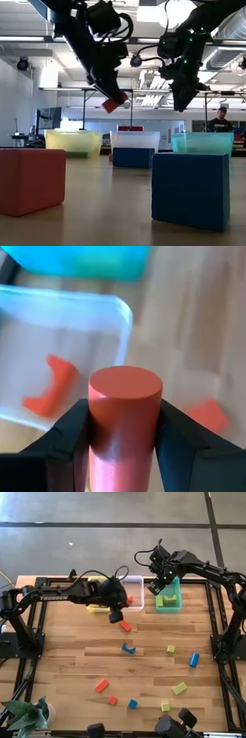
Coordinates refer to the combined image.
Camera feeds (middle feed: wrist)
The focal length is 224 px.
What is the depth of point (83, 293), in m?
0.285
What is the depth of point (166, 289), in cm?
26.6
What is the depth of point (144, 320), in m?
0.261
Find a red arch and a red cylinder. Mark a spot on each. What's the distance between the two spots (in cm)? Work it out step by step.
Red arch: pixel (53, 387), depth ≈ 22.5 cm
Red cylinder: pixel (123, 402), depth ≈ 8.0 cm
Gap across the image ≈ 5.6 cm
Depth gap = 22.5 − 8.0 = 14.5 cm
Straight-line distance = √(gap across the image² + depth gap²) = √(5.6² + 14.5²) = 15.5 cm
